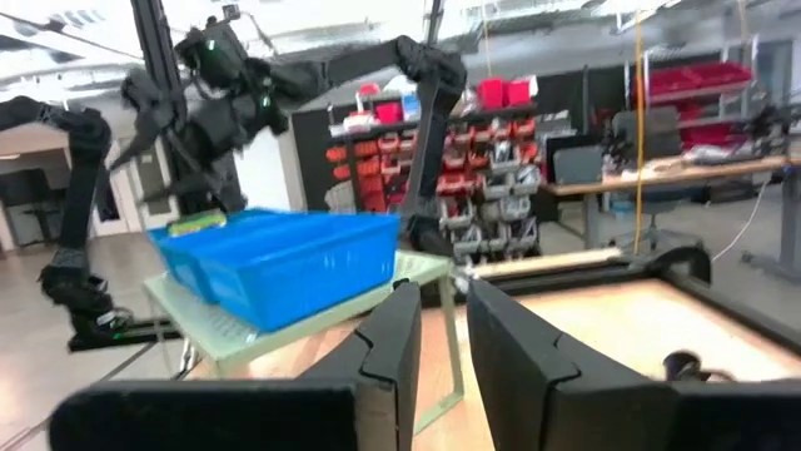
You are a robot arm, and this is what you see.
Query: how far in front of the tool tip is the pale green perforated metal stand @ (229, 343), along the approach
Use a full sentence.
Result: To be level with the pale green perforated metal stand, the gripper must still advance 145 millimeters.
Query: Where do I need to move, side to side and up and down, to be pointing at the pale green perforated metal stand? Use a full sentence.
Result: The horizontal and vertical correction to target the pale green perforated metal stand is 135 millimeters left and 123 millimeters down.
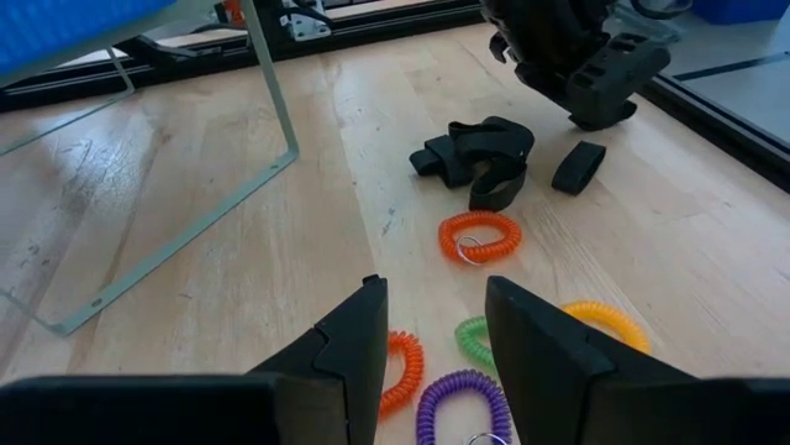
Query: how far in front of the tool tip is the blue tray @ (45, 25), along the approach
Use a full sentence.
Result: To be level with the blue tray @ (45, 25), the gripper must still advance 108 millimeters.
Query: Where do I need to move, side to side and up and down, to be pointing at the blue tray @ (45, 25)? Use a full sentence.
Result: The horizontal and vertical correction to target the blue tray @ (45, 25) is 174 millimeters left and 78 millimeters up.
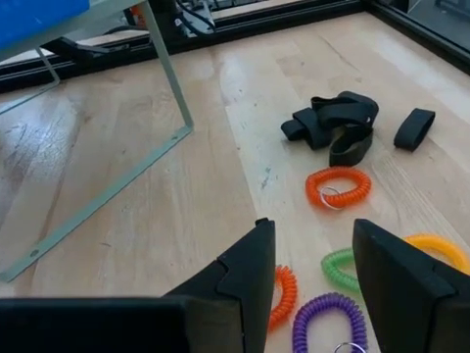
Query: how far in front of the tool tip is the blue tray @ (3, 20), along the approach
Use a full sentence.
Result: To be level with the blue tray @ (3, 20), the gripper must still advance 113 millimeters.
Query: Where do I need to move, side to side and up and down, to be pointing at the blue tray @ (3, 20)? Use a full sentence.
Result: The horizontal and vertical correction to target the blue tray @ (3, 20) is 178 millimeters left and 79 millimeters up.
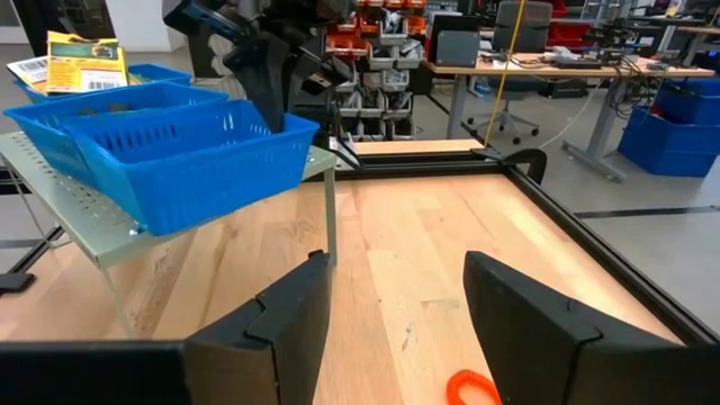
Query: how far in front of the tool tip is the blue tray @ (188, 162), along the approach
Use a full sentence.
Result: To be level with the blue tray @ (188, 162), the gripper must still advance 128 millimeters.
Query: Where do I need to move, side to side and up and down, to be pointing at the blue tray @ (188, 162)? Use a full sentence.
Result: The horizontal and vertical correction to target the blue tray @ (188, 162) is 121 millimeters left and 1 millimeter up.
